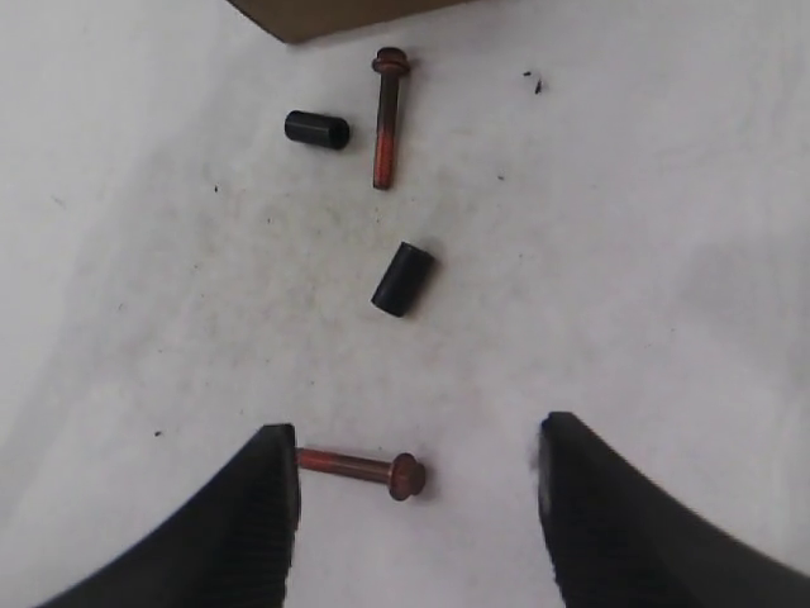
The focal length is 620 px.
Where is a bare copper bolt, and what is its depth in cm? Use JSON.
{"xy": [389, 63], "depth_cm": 31.3}
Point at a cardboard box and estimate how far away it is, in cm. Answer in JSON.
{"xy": [294, 22], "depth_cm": 34.1}
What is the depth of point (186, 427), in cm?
35.6
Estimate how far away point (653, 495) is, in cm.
8.6
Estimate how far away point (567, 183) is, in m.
0.271
